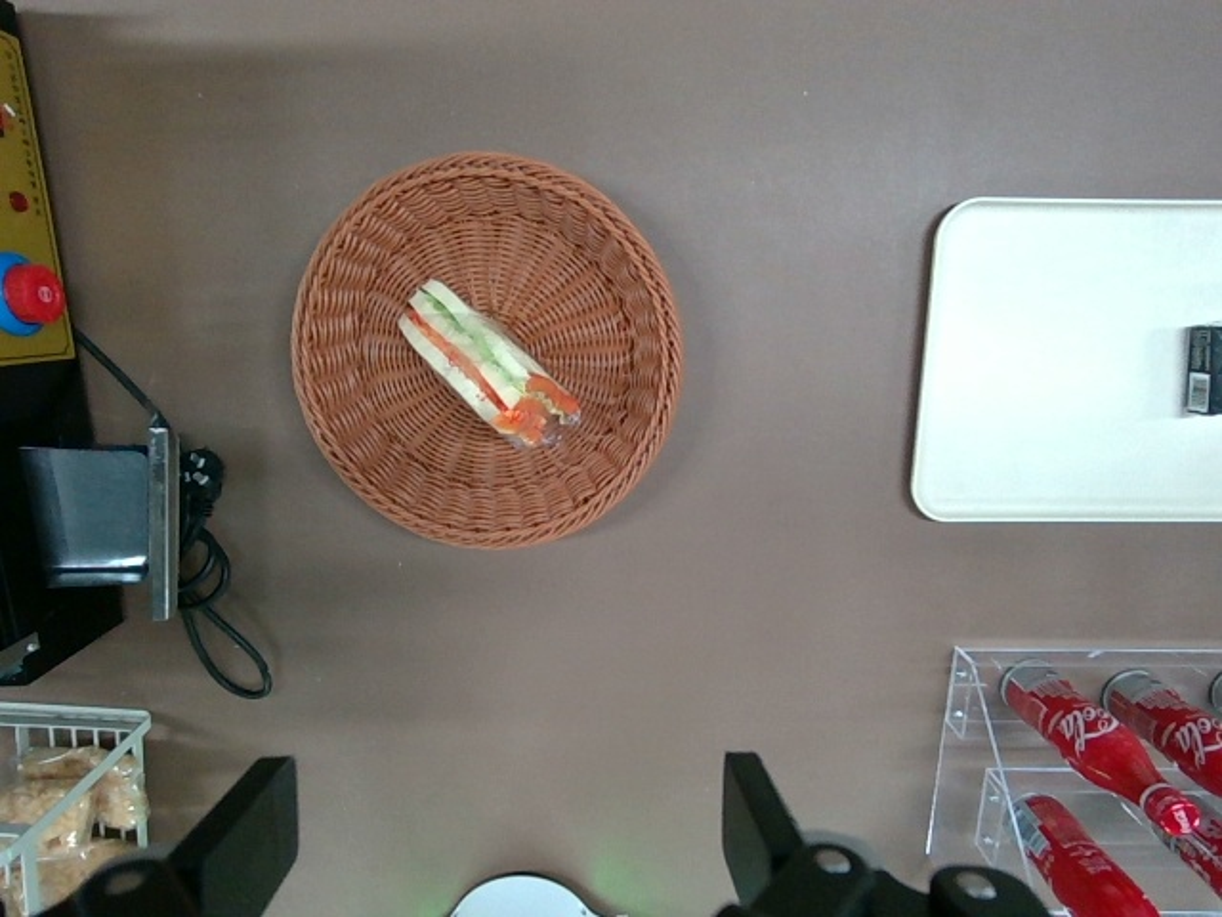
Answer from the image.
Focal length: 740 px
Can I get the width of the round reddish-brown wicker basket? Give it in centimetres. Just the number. 29.1
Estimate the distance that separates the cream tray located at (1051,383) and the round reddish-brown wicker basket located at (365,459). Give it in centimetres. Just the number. 56.7
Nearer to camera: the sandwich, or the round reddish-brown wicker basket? sandwich
